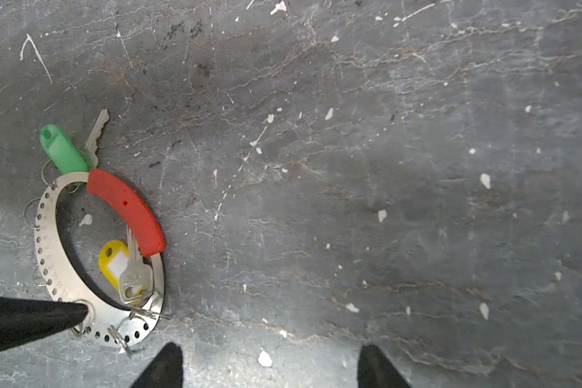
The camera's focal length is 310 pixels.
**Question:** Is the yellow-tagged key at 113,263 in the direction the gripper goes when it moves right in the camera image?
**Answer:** No

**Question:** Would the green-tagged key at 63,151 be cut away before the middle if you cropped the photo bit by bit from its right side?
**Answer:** No

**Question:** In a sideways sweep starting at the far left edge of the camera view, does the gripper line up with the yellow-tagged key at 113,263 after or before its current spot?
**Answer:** Before

